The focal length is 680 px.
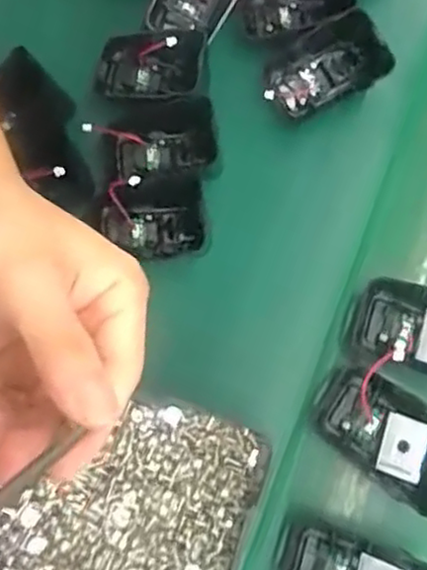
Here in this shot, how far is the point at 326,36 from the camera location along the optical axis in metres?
0.377

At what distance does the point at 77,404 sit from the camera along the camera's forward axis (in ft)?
0.744

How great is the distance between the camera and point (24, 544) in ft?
1.101

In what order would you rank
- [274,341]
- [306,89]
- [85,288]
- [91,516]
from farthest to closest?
[274,341] > [306,89] > [91,516] > [85,288]

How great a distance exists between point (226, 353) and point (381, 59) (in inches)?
8.20

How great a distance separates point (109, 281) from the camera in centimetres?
26.4

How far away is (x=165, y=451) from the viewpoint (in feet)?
1.141

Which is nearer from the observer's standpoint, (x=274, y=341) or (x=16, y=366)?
(x=16, y=366)

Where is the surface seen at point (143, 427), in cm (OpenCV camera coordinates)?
(-3.4, 6.6, 34.6)

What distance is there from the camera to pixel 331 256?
1.477 feet

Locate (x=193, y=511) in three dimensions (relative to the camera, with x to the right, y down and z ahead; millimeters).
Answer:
(-10, 103, 344)

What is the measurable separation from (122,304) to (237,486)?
0.415ft

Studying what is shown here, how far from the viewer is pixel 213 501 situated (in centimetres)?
34.3

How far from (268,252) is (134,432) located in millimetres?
157

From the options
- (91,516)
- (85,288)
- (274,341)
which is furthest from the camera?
(274,341)

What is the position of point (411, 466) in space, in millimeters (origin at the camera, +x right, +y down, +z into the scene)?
(96, 85, 357)

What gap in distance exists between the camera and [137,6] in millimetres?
461

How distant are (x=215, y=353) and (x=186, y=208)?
113mm

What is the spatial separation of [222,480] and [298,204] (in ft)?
0.592

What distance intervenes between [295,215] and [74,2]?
0.750ft

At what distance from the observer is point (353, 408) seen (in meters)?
0.375

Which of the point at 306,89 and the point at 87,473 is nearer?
the point at 87,473

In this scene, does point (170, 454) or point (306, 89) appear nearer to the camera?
point (170, 454)
